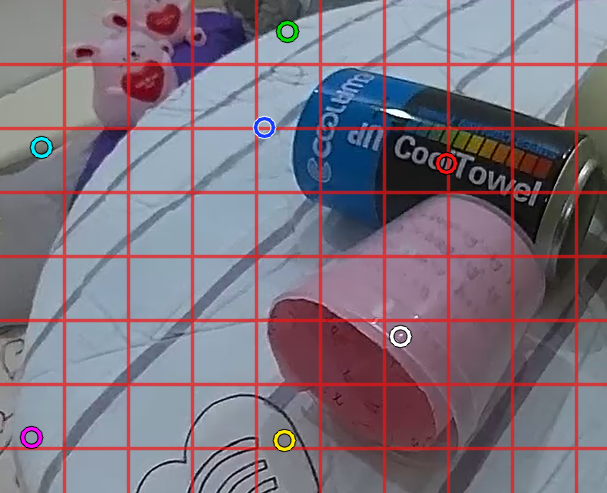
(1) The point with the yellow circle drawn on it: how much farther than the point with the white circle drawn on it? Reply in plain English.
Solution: It's 4.2 cm farther away.
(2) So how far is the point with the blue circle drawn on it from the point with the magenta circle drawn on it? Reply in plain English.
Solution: Close to 21.2 cm.
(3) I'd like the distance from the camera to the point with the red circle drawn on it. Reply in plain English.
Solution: Close to 18.9 cm.
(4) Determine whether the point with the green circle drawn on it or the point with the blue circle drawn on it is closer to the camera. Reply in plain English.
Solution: It looks like the point with the blue circle drawn on it is nearer.
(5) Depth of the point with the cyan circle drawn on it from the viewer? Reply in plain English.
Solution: Looks like 102.6 cm.
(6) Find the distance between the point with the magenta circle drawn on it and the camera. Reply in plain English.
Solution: The point with the magenta circle drawn on it sits about 21.0 cm away.
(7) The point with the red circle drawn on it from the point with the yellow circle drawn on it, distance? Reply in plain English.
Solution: The distance is about 11.0 cm.
